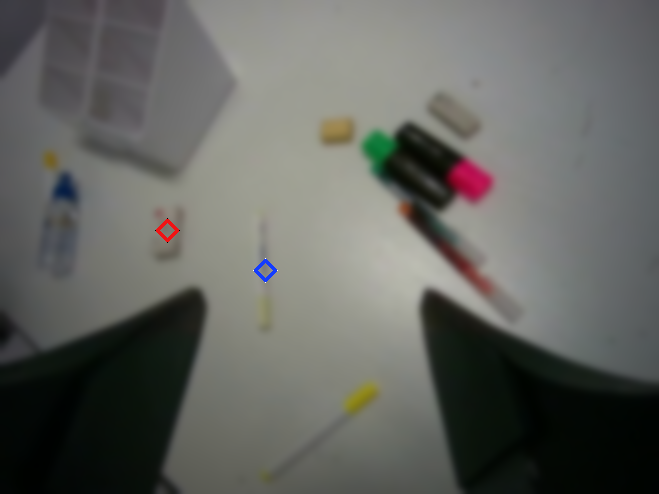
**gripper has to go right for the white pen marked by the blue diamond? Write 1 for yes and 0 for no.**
0

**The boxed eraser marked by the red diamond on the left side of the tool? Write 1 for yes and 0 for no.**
1

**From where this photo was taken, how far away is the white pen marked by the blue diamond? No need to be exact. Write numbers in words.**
four hundred one millimetres

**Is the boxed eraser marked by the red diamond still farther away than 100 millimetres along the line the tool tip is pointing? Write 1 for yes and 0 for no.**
1

